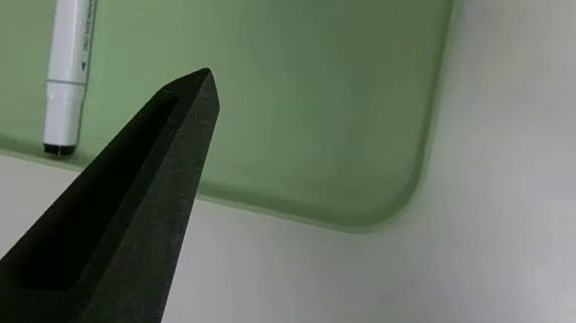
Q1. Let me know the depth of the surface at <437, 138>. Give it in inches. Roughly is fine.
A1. Around 12 in.

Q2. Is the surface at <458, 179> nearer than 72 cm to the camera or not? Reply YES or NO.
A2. YES.

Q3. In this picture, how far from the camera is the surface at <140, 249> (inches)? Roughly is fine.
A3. Around 4 in.

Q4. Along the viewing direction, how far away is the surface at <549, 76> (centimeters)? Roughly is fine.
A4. Around 29 cm.

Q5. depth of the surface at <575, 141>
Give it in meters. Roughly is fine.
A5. Around 0.29 m.

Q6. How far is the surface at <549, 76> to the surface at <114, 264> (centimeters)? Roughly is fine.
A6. Around 26 cm.

